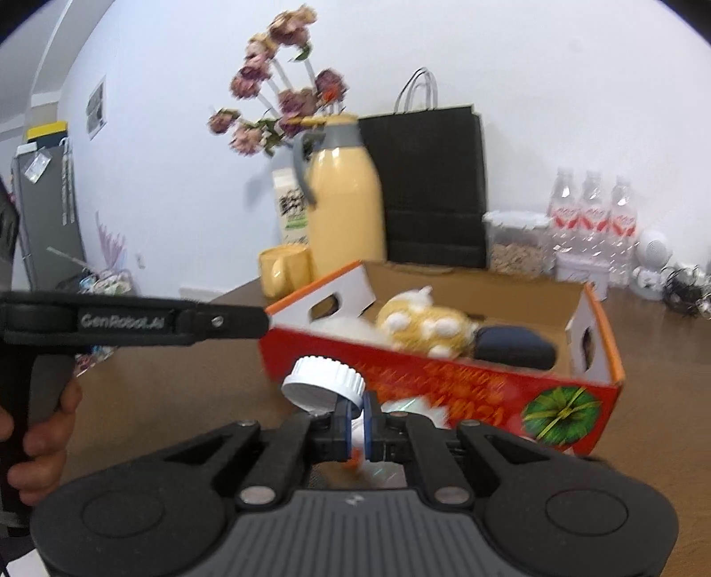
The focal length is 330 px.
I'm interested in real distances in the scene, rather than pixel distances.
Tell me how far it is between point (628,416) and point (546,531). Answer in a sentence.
Going straight from point (628,416) to point (546,531) covers 0.295 meters.
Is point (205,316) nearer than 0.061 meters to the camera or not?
No.
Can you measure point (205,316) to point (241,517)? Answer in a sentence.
The Euclidean distance from point (205,316) to point (241,517) measures 0.096 meters.
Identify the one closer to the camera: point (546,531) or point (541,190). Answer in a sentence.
Looking at point (546,531) and point (541,190), the camera sits closer to point (546,531).
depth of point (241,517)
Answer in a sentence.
In camera coordinates, point (241,517) has a depth of 0.048 meters.
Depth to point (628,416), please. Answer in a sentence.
Measured from the camera, point (628,416) is 0.224 meters away.
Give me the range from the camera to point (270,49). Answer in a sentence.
Along the camera's viewing axis, point (270,49) is 0.486 meters out.
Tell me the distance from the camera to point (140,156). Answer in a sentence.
In camera coordinates, point (140,156) has a depth of 1.144 meters.
